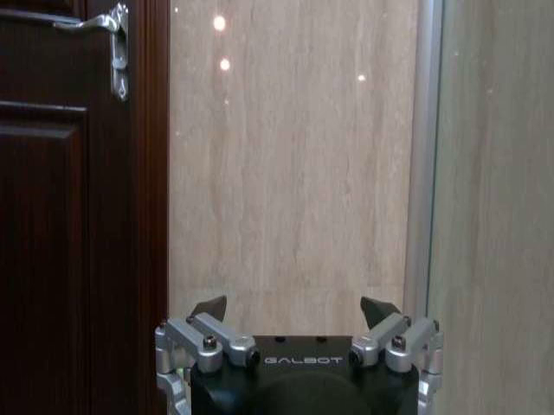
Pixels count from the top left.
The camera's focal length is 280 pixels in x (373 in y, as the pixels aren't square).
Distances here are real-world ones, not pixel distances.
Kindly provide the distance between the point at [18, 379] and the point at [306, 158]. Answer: It comes to 71.2 cm.
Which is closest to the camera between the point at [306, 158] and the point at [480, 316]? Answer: That would be the point at [480, 316].
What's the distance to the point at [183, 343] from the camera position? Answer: 14.2 cm from the camera.
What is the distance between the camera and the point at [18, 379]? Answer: I'd estimate 60.5 cm.
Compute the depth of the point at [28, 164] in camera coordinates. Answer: 58.0 cm or so.
